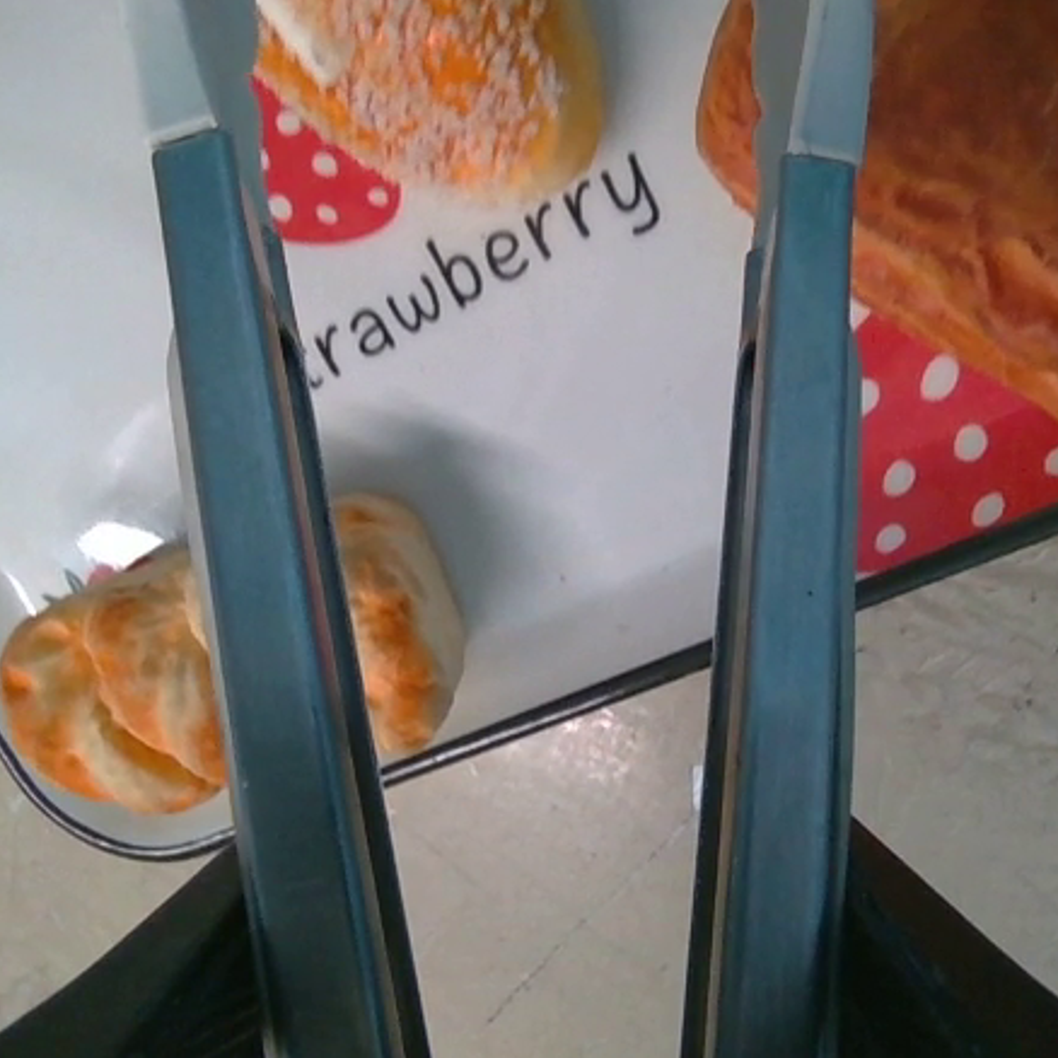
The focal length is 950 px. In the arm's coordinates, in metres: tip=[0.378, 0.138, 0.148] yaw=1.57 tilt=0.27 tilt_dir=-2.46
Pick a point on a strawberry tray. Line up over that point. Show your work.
Strawberry tray: pixel (564, 419)
Where the gripper would land: (656, 495)
Error right in the image ~ -0.022 m
Error up in the image ~ 0.018 m
Image right, in the arm's axes = (cos(yaw), sin(yaw)) = (cos(1.57), sin(1.57)) = (0.001, 1.000)
Image up, in the arm's axes = (-sin(yaw), cos(yaw)) = (-1.000, 0.001)
Move = error right * image right + error up * image up = -0.022 * (0.001, 1.000) + 0.018 * (-1.000, 0.001) = (-0.018, -0.022) m
Goal = tip + move = (0.378, 0.138) + (-0.018, -0.022) = (0.360, 0.116) m
Length of the move = sqrt((-0.018)**2 + (-0.022)**2) = 0.028 m
Lined up to begin with (within 0.02 m)? 0.028 >= 0.02, so no
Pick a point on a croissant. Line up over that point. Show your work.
Croissant: pixel (1044, 155)
Where the gripper would land: (656, 495)
Error right in the image ~ 0.065 m
Error up in the image ~ 0.070 m
Image right, in the arm's axes = (cos(yaw), sin(yaw)) = (cos(1.57), sin(1.57)) = (0.001, 1.000)
Image up, in the arm's axes = (-sin(yaw), cos(yaw)) = (-1.000, 0.001)
Move = error right * image right + error up * image up = 0.065 * (0.001, 1.000) + 0.070 * (-1.000, 0.001) = (-0.070, 0.065) m
Goal = tip + move = (0.378, 0.138) + (-0.070, 0.065) = (0.308, 0.203) m
Length of the move = sqrt((-0.070)**2 + 0.065**2) = 0.096 m
Lined up to begin with (within 0.02 m)? 0.096 >= 0.02, so no
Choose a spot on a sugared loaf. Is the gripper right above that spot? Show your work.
Sugared loaf: pixel (419, 35)
Where the gripper would land: (656, 495)
Error right in the image ~ -0.039 m
Error up in the image ~ 0.093 m
Image right, in the arm's axes = (cos(yaw), sin(yaw)) = (cos(1.57), sin(1.57)) = (0.001, 1.000)
Image up, in the arm's axes = (-sin(yaw), cos(yaw)) = (-1.000, 0.001)
Move = error right * image right + error up * image up = -0.039 * (0.001, 1.000) + 0.093 * (-1.000, 0.001) = (-0.093, -0.039) m
Goal = tip + move = (0.378, 0.138) + (-0.093, -0.039) = (0.285, 0.099) m
Length of the move = sqrt((-0.093)**2 + (-0.039)**2) = 0.101 m
Lined up (within 0.02 m)? 0.101 >= 0.02, so no
